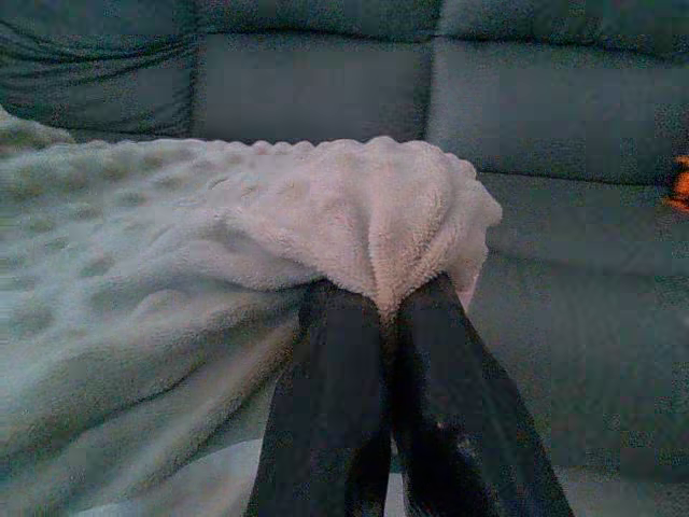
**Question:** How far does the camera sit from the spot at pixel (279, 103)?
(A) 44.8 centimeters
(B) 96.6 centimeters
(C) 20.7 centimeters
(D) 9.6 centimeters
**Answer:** B

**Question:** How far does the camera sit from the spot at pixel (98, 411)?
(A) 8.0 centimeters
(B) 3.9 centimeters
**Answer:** A

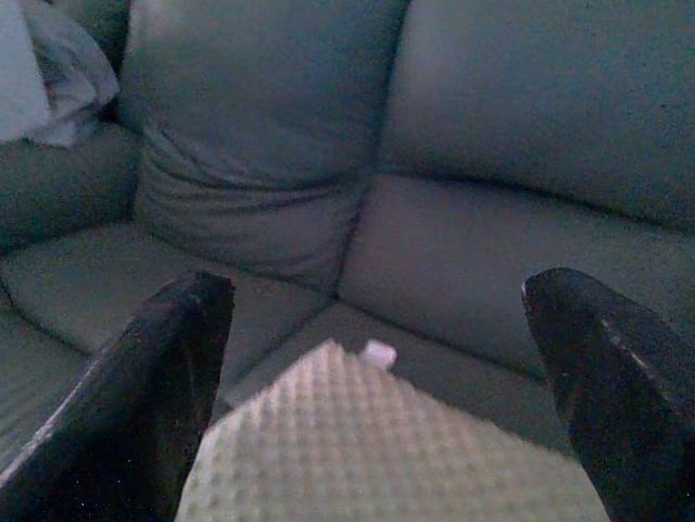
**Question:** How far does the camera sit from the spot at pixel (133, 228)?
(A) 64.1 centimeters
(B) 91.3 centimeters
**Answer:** B

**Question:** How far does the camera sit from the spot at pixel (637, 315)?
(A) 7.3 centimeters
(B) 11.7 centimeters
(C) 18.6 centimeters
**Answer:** A

